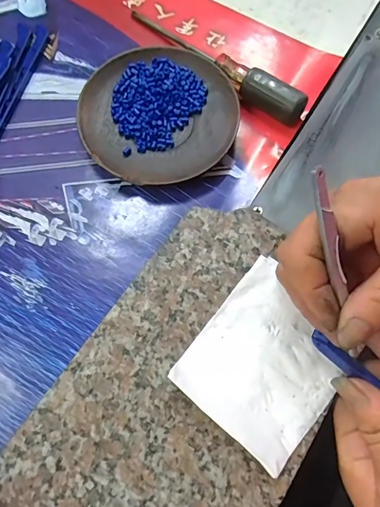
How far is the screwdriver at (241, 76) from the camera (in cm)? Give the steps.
Opposite edges: (131, 16), (304, 109)
Actual size across the view ≈ 15.2 cm
Size in the image = √((304 − 131)² + (109 − 16)²) = 196 px
Focal length ≈ 370 px
Depth = focal length × actual size / size in the image = 370 × 15.2 / 196 = 28.7 cm
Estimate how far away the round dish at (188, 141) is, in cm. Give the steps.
Opposite edges: (76, 116), (239, 116)
Actual size across the view ≈ 12.2 cm
Size in the image = 239 − 76 = 163 px
Depth = focal length × actual size / size in the image = 370 × 12.2 / 163 = 27.7 cm
